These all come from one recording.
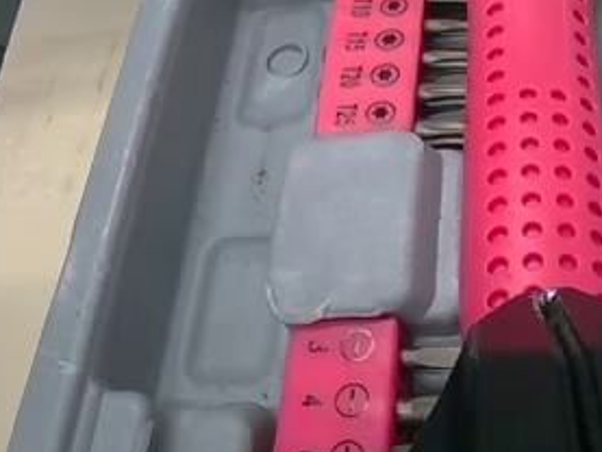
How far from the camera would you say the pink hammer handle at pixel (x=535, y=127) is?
0.127 m
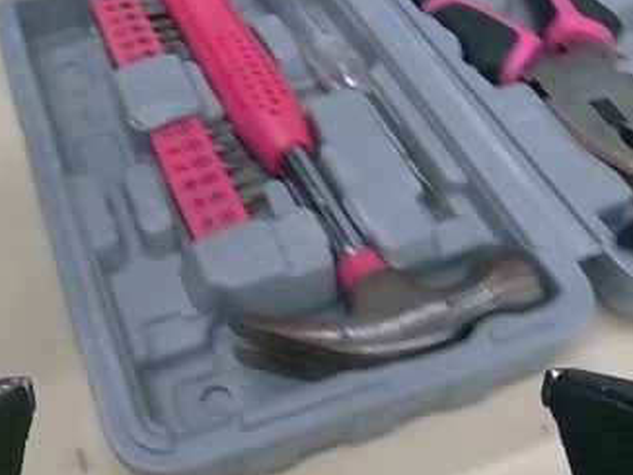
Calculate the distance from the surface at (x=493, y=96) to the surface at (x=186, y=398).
0.135 m
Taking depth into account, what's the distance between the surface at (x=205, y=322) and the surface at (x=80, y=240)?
0.041 m
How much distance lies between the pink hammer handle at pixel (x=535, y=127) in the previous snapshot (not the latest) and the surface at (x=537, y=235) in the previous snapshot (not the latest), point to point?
0.018 m
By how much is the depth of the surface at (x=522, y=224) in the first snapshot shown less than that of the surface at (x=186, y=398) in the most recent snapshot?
0.065 m
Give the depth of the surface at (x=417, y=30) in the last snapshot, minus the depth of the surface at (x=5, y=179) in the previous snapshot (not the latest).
0.086 m
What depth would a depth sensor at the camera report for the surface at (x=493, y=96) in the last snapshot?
0.250 m
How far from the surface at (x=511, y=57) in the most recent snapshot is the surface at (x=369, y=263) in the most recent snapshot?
0.093 m
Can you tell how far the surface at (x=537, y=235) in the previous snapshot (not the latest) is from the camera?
0.120 m
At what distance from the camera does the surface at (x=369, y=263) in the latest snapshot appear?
0.209 m
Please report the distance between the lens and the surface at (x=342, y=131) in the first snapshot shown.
0.142 m
